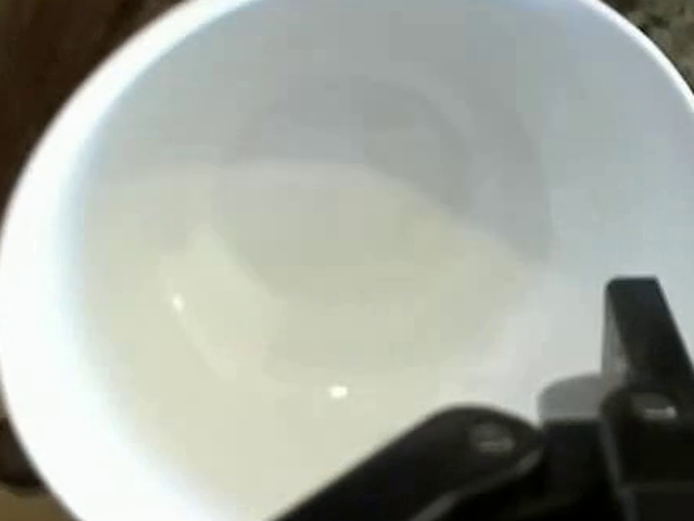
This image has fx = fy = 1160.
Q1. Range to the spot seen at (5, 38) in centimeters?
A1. 21.8cm.

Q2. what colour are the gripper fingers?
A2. The gripper fingers are black.

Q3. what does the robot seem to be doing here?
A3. reaching toward a white bowl

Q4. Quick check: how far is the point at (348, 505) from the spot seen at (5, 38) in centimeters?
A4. 13.9cm.

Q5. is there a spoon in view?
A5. No, there's no spoon in view.

